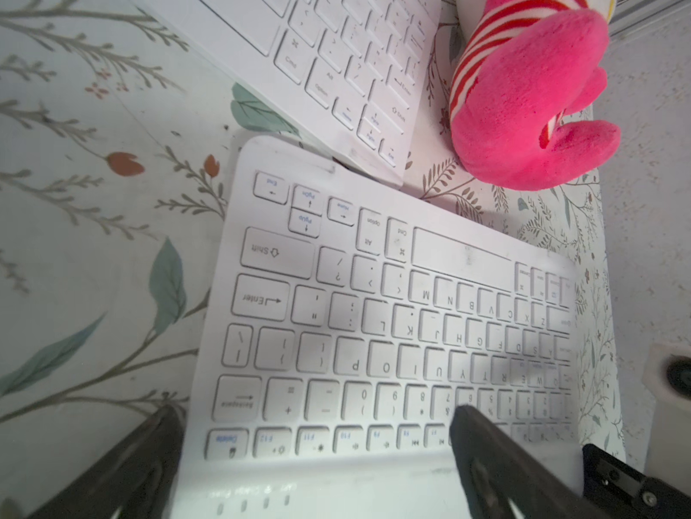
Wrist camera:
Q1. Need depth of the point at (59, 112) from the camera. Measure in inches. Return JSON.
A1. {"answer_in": 2.9}

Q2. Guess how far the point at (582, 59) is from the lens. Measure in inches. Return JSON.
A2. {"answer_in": 5.3}

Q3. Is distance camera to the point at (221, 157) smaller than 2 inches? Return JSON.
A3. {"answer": false}

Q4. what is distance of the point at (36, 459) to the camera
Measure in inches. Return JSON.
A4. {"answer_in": 2.6}

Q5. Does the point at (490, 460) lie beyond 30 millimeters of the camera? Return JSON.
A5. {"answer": true}

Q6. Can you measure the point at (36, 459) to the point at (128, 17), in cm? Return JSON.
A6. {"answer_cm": 11.8}

